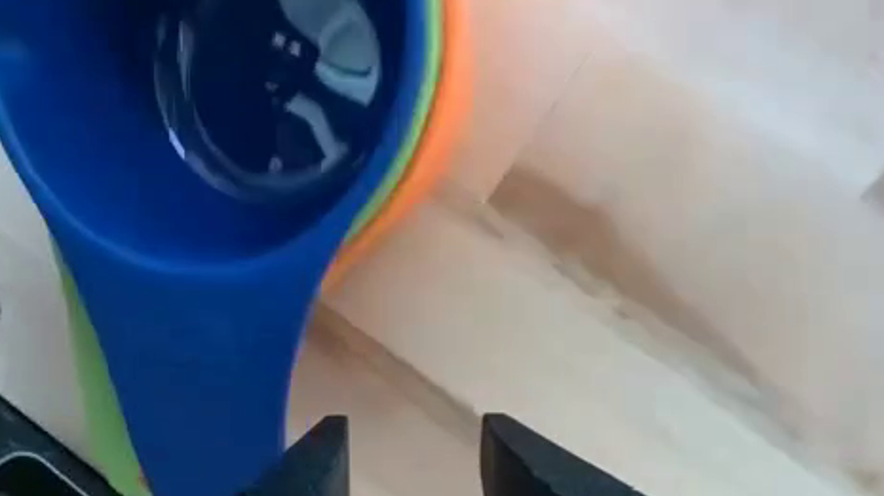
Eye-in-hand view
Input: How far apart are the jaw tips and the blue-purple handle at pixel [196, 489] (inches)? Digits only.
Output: 1.9
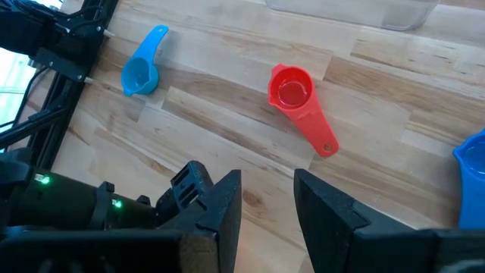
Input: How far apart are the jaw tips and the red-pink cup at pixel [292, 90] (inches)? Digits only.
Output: 10.3
